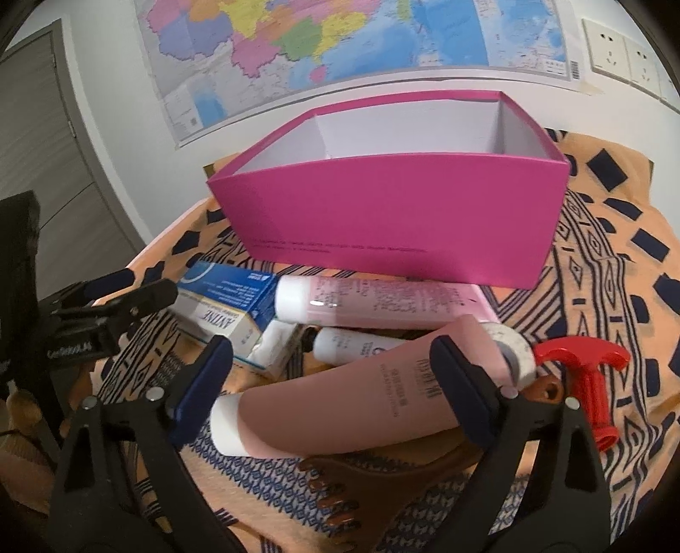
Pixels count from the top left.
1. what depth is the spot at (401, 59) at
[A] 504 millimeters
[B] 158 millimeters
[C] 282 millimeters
[C]
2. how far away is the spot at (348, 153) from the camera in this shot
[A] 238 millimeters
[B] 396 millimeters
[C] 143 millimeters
[B]
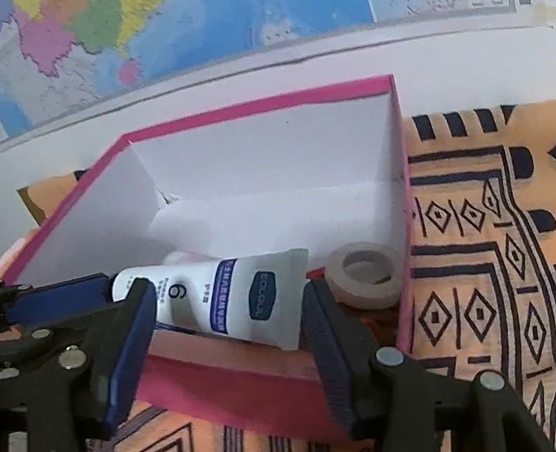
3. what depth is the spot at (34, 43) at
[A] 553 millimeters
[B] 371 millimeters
[B]
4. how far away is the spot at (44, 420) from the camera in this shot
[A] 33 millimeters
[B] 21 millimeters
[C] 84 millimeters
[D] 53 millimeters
[D]
